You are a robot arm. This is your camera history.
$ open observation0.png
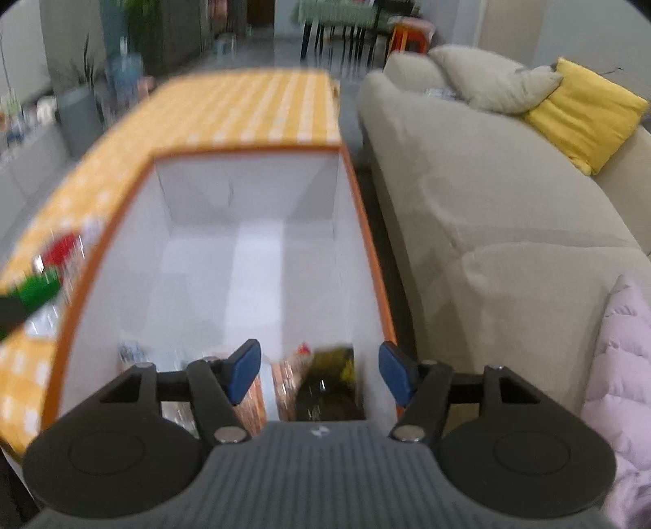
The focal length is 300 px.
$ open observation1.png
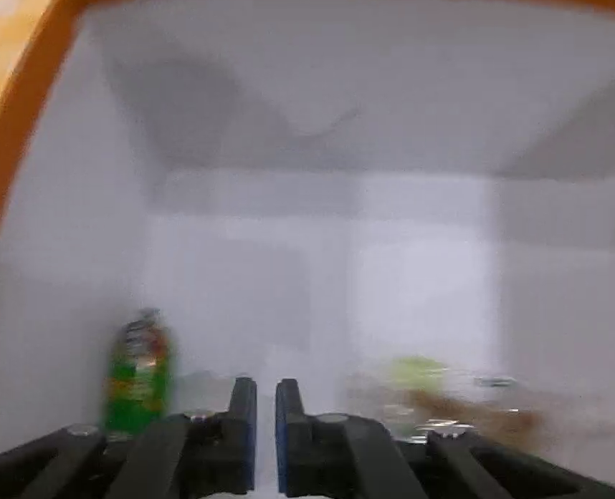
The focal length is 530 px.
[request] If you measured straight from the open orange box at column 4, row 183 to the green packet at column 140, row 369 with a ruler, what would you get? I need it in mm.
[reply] 86 mm.
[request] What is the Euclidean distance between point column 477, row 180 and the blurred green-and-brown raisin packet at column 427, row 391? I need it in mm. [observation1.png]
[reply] 91 mm.
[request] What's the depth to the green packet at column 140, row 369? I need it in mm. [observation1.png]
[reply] 178 mm.
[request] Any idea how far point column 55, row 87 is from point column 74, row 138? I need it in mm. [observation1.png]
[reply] 19 mm.
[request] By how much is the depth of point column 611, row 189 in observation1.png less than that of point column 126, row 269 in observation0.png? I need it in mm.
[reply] 32 mm.
